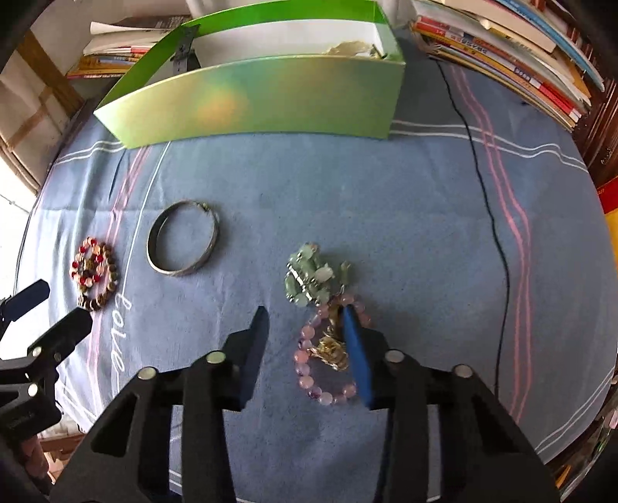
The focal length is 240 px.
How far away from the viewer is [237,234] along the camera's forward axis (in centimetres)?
15.5

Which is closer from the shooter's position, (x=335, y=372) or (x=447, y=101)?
(x=335, y=372)

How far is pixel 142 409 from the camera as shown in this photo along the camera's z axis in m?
0.047

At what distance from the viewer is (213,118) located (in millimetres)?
163

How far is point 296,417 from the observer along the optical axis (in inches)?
4.59

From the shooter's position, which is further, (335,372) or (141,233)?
(141,233)

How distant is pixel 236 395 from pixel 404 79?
0.946ft

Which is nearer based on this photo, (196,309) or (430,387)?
(430,387)

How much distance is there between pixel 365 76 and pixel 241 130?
11.1 centimetres

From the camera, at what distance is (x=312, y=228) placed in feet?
0.496

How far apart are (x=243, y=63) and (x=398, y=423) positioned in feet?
0.608

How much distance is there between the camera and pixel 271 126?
171mm

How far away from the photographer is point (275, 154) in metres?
0.172

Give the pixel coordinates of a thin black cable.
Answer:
[486,201]

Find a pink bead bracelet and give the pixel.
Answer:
(328, 360)

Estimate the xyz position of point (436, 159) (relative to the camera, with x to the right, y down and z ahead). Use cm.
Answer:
(10.4, -7.3, 15.8)

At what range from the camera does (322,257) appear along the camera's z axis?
0.145 m

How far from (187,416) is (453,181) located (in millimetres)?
204

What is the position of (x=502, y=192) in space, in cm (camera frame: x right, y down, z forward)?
(16.6, -5.0, 14.4)
